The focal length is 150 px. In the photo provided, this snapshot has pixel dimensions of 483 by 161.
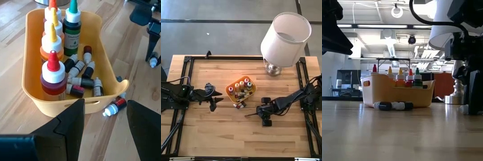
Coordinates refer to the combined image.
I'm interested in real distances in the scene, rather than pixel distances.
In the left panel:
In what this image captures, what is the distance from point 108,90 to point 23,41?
0.738 feet

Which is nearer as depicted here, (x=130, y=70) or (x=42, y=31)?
(x=42, y=31)

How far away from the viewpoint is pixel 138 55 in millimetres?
368

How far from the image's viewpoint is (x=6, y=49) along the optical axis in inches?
12.67

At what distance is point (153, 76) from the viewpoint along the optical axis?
1.081 ft

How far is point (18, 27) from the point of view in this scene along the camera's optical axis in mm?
369

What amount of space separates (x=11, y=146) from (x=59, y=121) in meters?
0.036

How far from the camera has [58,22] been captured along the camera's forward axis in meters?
0.230

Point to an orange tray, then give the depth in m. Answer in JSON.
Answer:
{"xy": [31, 53], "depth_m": 0.236}

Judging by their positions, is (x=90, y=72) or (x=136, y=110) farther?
(x=90, y=72)

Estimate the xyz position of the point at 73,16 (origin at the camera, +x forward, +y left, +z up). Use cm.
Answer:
(25.1, 1.1, 10.9)

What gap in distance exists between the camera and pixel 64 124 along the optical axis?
68 mm

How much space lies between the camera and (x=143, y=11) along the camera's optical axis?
0.299 meters

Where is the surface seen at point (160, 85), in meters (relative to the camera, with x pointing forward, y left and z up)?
(0.315, -0.184, -0.012)

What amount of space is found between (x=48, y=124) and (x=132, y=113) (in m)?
0.053

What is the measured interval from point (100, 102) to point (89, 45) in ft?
0.556

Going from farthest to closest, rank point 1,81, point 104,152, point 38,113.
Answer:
point 1,81 → point 38,113 → point 104,152
